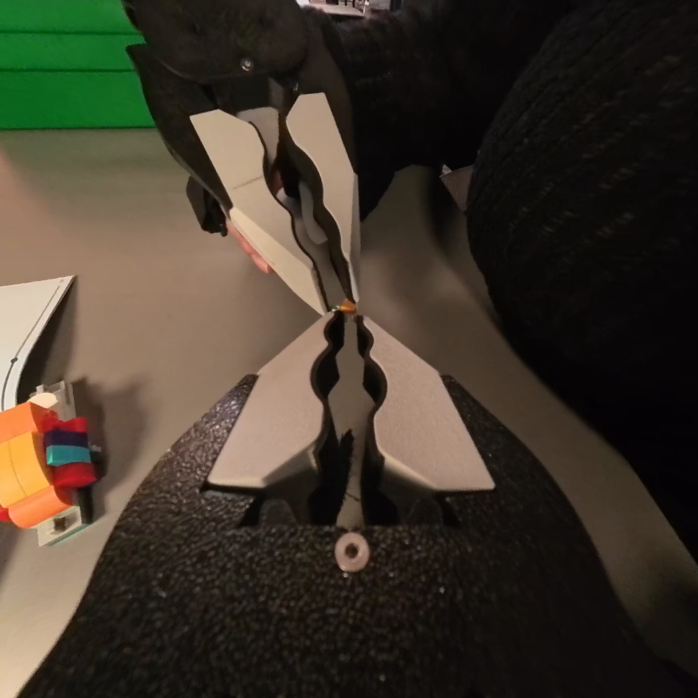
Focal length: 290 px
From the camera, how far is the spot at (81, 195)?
Around 265 mm.
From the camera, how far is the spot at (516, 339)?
Around 197 mm.
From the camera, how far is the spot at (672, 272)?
Around 109 mm.
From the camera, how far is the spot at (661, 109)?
Around 107 mm.
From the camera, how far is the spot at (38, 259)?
Around 220 mm.
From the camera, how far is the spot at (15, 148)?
Around 303 mm.
